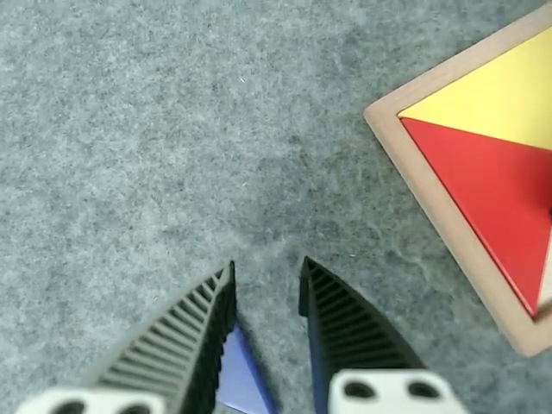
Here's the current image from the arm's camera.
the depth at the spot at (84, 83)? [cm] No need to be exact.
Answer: 17 centimetres
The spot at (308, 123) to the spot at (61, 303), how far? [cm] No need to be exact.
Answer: 13 centimetres
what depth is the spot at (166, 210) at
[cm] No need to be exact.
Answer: 16 centimetres
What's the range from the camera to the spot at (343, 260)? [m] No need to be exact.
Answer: 0.16 metres
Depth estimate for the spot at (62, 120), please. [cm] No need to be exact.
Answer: 17 centimetres
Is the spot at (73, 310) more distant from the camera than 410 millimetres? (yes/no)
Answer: no
